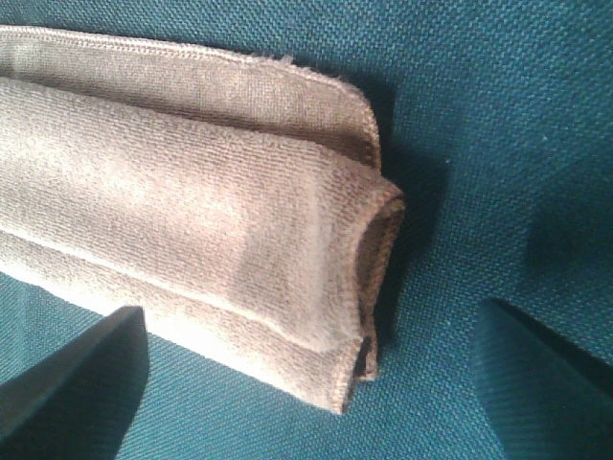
How far do you have to raise or lower the gripper, in its own frame, to point straight at the towel at pixel 201,186, in centimeters? Roughly is fine.
=> up: 3
After going 5 centimetres forward, am I still short of the towel at pixel 201,186? (yes/no)
=> No
Is it a move to the right to line the TCP up with the towel at pixel 201,186? (yes/no)
=> No
